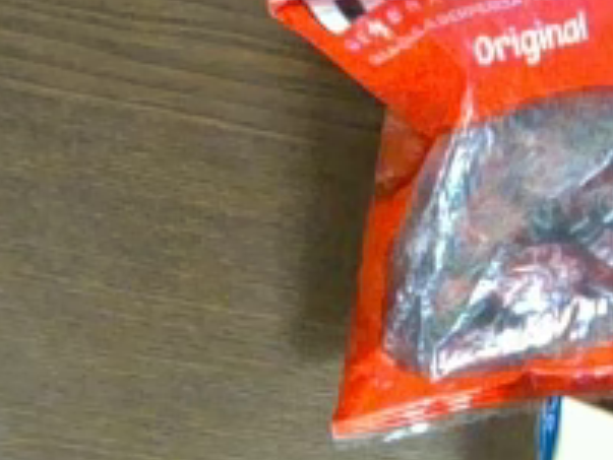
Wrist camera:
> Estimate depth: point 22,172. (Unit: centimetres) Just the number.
28.4
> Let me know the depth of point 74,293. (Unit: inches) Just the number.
11.4
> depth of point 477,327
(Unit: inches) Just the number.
10.0
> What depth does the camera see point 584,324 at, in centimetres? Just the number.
25.7
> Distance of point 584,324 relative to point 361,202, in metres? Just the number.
0.069
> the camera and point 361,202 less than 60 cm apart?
Yes.
